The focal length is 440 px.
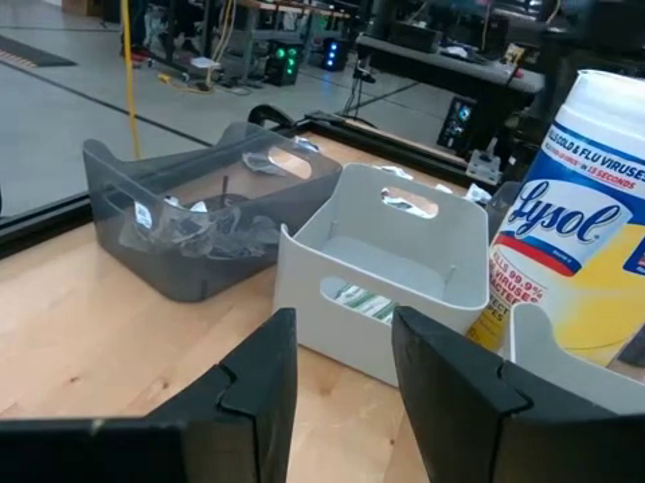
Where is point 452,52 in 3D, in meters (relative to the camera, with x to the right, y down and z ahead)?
(0.333, -0.488, 1.139)

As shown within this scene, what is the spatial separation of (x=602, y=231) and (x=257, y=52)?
441.6 cm

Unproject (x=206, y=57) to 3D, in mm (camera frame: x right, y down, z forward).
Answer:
(-1085, -1717, 3994)

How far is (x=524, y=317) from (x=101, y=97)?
131.65 inches

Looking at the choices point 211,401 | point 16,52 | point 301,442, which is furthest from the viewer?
point 16,52

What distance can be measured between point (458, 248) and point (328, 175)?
0.14 meters

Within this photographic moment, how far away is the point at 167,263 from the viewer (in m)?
0.29

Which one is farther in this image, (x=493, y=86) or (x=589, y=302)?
(x=493, y=86)

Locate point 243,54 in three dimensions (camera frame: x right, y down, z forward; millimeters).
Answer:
(-725, -1716, 3954)

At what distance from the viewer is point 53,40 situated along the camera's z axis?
3948 mm

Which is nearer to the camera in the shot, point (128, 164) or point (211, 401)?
point (211, 401)

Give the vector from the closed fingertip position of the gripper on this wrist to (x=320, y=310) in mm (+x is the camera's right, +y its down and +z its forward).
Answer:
(-7, 25, 176)

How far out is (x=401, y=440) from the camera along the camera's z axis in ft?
0.85

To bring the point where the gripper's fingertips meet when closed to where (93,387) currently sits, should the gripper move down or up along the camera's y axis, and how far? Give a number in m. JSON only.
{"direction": "down", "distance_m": 0.062}

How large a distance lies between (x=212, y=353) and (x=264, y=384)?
228 mm

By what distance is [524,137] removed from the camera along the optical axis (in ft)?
2.11

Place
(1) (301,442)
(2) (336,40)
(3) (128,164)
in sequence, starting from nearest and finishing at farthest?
(1) (301,442) < (3) (128,164) < (2) (336,40)

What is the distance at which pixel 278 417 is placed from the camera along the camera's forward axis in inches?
3.01

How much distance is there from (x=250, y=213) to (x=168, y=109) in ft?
10.12

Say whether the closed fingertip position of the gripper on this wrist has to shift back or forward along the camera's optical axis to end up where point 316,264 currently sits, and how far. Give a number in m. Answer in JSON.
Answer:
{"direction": "forward", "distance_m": 0.160}

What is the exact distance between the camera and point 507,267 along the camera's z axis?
0.30 meters

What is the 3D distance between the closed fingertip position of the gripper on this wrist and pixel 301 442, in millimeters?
162

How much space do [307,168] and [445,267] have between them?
16.9cm

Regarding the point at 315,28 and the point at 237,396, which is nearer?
the point at 237,396

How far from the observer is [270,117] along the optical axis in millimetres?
709

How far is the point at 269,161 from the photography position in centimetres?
45.7

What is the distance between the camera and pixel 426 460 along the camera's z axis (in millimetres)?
87
